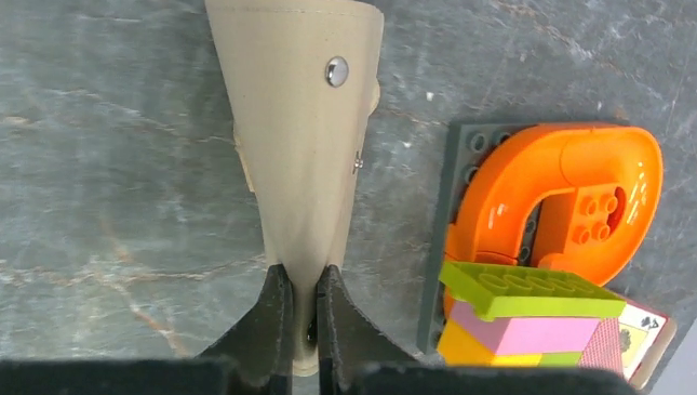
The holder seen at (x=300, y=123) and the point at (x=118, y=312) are 11.6 cm apart.
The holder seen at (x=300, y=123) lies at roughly 11.8 cm from the camera.
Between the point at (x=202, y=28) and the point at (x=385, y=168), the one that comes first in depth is the point at (x=202, y=28).
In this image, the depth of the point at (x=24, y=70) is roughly 13.9 cm.
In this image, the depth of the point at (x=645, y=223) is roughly 28.8 cm.
